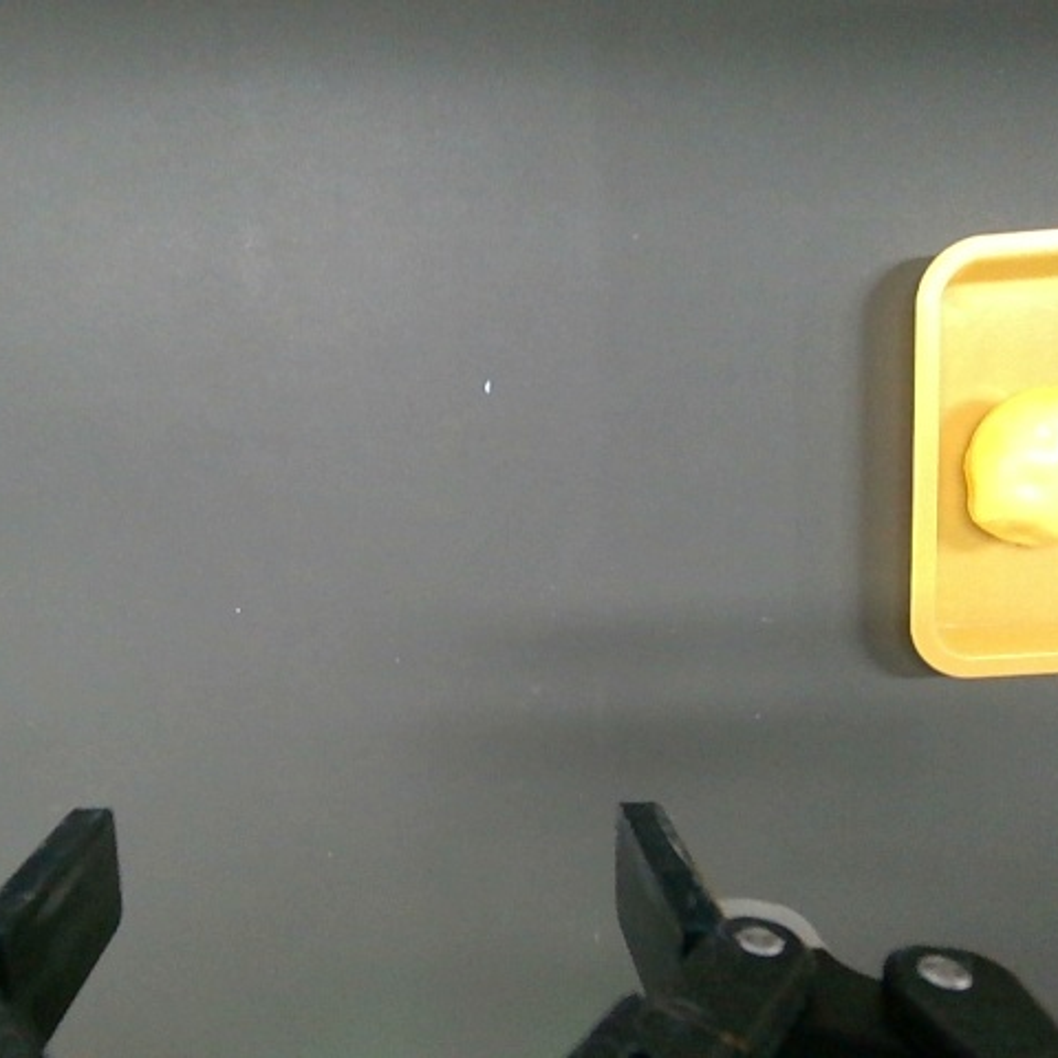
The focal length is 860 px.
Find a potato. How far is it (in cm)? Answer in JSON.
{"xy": [1034, 463], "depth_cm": 48.1}
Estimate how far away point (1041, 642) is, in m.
0.526
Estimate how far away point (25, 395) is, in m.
0.550
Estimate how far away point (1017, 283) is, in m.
0.511
